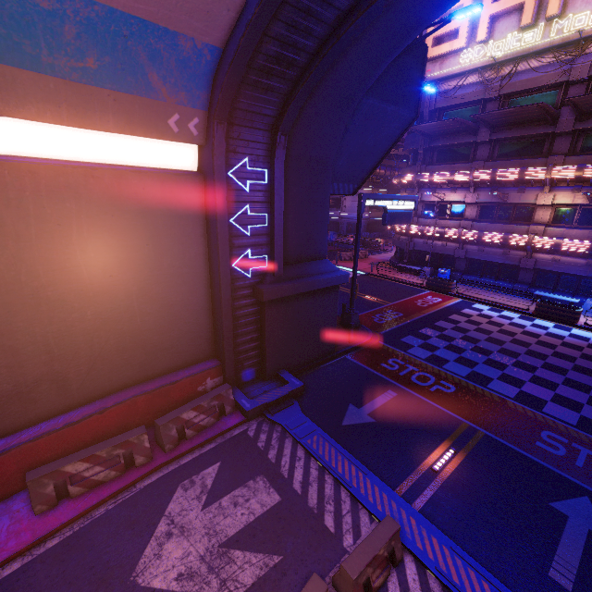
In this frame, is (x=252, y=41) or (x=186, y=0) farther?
(x=252, y=41)

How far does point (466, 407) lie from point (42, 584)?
1233cm

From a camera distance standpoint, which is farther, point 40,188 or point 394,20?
point 394,20

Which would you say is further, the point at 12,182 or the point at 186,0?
the point at 12,182

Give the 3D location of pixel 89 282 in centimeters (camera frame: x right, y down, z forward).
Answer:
(-544, -35, 779)

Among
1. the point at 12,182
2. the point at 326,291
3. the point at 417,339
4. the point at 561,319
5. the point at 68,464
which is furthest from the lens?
the point at 561,319

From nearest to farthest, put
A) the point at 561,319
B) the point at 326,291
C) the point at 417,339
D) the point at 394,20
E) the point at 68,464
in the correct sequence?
the point at 68,464
the point at 394,20
the point at 326,291
the point at 417,339
the point at 561,319

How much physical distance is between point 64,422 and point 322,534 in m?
7.03

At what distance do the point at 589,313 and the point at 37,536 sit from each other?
93.3 ft

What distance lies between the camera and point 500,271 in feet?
81.7

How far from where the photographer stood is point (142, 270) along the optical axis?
8.62 meters

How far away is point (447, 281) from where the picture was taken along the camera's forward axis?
2391 cm

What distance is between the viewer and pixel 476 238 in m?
24.5

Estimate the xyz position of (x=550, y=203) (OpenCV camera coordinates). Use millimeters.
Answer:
(18160, -6625, 21094)

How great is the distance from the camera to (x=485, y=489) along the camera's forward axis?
25.4 feet

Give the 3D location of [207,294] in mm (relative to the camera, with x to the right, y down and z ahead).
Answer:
(-3043, -48, 10195)

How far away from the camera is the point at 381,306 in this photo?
20.9 m

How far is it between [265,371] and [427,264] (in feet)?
72.7

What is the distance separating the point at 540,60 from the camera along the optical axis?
2011cm

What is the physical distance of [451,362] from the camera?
1389 cm

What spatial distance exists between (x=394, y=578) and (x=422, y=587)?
515mm

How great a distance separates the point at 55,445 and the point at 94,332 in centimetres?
294

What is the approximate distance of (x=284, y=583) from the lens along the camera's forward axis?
18.9 ft
